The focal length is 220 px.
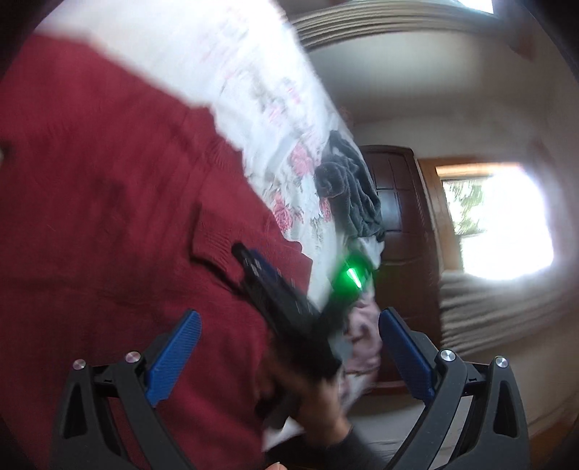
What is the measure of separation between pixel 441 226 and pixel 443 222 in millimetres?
39

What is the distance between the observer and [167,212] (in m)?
0.221

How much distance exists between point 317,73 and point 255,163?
5.150ft

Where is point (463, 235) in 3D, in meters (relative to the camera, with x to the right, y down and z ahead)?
(1.341, -0.075, 1.310)

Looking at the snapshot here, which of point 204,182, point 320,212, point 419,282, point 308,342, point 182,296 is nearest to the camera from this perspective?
point 308,342

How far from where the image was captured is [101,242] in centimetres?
14.4

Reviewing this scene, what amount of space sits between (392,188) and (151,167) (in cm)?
153.6

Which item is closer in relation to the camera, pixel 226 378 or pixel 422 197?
pixel 226 378

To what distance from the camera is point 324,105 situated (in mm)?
1043

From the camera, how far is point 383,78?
1.351m

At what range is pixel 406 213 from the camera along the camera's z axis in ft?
4.336

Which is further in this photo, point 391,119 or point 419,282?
point 391,119

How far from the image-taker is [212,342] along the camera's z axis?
257 millimetres

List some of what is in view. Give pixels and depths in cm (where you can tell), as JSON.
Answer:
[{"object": "sweater", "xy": [109, 217], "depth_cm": 15.2}, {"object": "dark wooden headboard", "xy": [398, 203], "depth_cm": 136.1}, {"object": "pink garment", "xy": [362, 336], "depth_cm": 77.8}, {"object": "bright window", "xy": [499, 221]}]

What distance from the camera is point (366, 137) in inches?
70.02

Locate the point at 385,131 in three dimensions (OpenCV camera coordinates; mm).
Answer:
(912, -1062, 1737)

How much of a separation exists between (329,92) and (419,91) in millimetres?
858

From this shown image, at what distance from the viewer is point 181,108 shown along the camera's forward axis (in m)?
0.246
